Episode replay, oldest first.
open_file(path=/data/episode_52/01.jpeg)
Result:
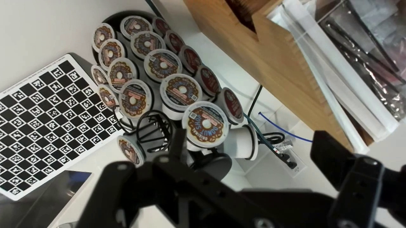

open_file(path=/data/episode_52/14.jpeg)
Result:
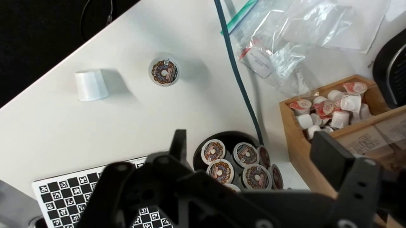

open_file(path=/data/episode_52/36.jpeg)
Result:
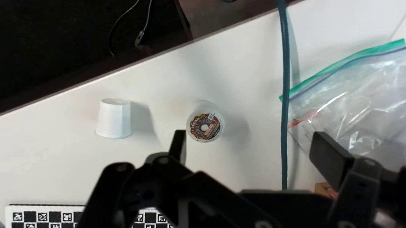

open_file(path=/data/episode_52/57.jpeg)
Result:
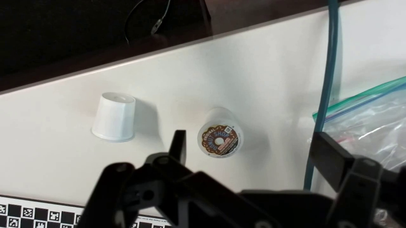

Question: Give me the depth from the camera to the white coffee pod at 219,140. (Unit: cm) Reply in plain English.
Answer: It's 23.9cm away.

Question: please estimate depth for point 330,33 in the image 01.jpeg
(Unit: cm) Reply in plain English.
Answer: Close to 27.3cm.

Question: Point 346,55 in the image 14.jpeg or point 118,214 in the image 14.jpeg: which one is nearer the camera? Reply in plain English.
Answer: Point 118,214 in the image 14.jpeg is closest.

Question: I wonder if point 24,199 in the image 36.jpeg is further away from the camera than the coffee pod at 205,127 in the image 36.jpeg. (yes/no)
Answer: Yes.

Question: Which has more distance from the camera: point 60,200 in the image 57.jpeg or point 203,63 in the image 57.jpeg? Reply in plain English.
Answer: Point 60,200 in the image 57.jpeg is deeper.

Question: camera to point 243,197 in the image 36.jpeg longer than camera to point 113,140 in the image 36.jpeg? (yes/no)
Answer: No.

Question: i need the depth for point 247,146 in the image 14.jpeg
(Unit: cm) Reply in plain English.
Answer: Around 42.5cm.

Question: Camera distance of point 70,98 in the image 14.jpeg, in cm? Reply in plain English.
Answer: 40.2cm or so.

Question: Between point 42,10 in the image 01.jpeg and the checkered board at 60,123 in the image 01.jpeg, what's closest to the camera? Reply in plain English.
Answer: Point 42,10 in the image 01.jpeg.

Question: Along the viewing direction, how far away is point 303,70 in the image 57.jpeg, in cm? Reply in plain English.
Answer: Point 303,70 in the image 57.jpeg sits about 25.6cm away.

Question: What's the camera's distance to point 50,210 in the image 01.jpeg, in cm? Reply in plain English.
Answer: 82.1cm from the camera.

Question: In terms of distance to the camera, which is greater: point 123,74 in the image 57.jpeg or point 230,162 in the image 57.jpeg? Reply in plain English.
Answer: Point 230,162 in the image 57.jpeg.

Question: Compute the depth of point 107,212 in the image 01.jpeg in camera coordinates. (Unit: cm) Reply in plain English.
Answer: I'd say 8.2cm.

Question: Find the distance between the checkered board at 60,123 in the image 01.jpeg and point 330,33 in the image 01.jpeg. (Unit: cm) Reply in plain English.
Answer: 50.4cm or so.

